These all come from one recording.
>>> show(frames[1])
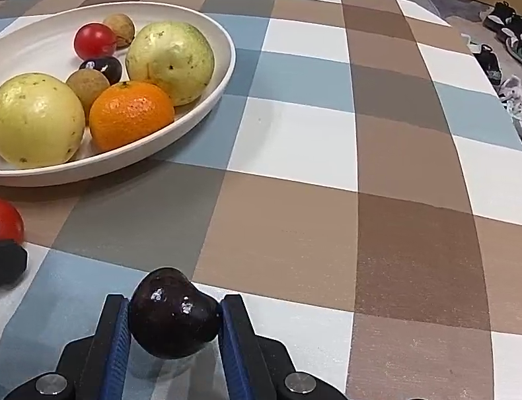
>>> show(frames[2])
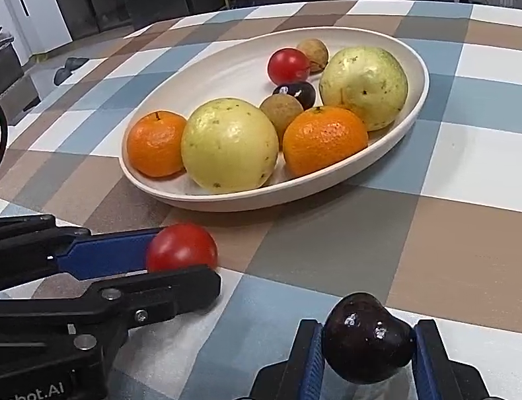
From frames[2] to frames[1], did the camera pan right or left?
right

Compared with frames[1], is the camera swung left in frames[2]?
yes

